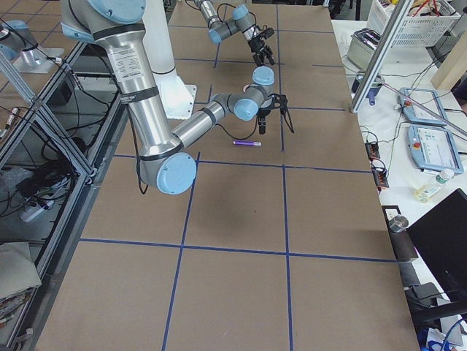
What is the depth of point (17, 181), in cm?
200.0
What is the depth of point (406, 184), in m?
1.31
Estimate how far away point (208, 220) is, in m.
1.08
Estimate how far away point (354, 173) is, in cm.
122.0
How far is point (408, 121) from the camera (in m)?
1.54
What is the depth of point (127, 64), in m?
0.61
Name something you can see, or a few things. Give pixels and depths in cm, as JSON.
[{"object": "purple highlighter pen", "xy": [252, 143], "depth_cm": 131.1}, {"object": "white plastic basket", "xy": [427, 23], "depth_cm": 185.6}, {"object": "black monitor", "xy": [440, 236], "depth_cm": 85.6}, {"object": "silver toaster", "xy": [363, 43], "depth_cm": 174.4}, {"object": "aluminium frame post", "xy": [381, 58], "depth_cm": 117.0}, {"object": "white power strip", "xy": [33, 212], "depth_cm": 188.0}]
